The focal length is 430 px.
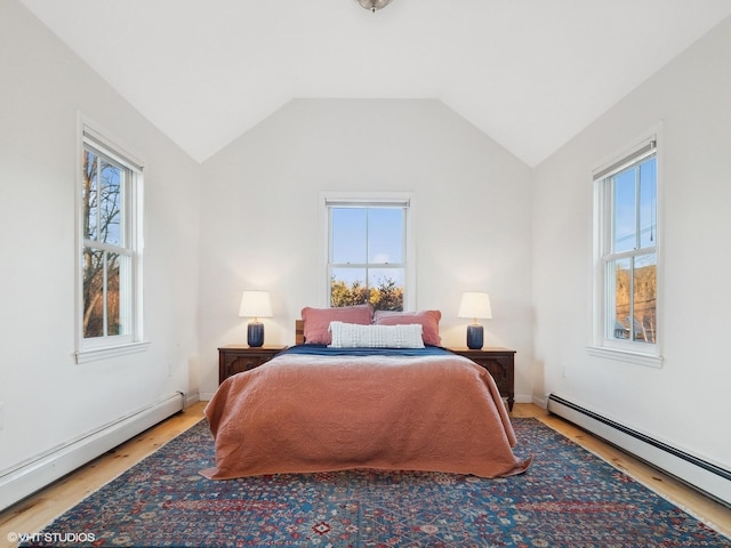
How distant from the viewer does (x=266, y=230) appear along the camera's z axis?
14.6 feet

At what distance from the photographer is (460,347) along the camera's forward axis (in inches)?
167

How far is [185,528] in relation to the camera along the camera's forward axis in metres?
1.86

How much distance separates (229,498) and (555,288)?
3196 mm

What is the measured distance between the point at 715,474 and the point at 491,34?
3.03 meters

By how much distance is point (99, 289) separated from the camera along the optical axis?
9.78 feet

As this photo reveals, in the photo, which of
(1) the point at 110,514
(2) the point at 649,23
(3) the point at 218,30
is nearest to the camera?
(1) the point at 110,514

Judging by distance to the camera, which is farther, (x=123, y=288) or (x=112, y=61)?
(x=123, y=288)

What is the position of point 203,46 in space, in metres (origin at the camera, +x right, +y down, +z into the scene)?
(-1.16, -1.63, 3.10)

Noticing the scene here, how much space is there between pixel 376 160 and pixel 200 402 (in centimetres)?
303

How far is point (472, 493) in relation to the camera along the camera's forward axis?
2193 millimetres

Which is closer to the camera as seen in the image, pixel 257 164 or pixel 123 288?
pixel 123 288

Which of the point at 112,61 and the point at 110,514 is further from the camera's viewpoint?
the point at 112,61

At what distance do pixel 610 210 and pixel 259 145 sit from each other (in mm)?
3325

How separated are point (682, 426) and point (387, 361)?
1.67m

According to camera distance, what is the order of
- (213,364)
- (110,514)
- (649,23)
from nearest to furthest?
1. (110,514)
2. (649,23)
3. (213,364)

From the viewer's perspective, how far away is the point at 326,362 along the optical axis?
2.61 meters

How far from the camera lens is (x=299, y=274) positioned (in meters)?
4.43

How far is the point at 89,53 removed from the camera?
2611 millimetres

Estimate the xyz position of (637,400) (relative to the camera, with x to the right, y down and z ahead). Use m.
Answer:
(1.76, 0.81, 2.79)

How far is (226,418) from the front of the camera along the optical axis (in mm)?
2461

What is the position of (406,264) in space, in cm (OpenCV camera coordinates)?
(42, -10, 451)

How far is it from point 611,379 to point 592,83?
6.95 feet
